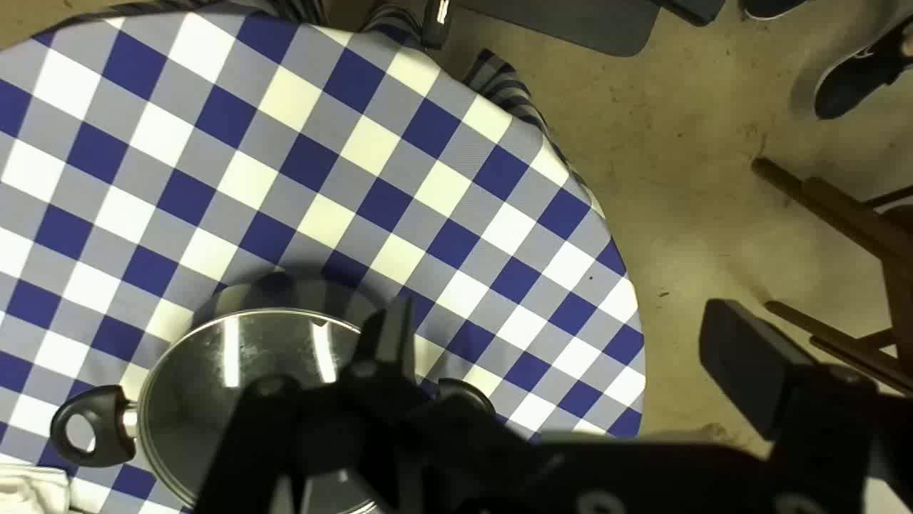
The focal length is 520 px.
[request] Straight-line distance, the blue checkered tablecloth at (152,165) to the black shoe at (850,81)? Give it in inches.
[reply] 55.0 inches
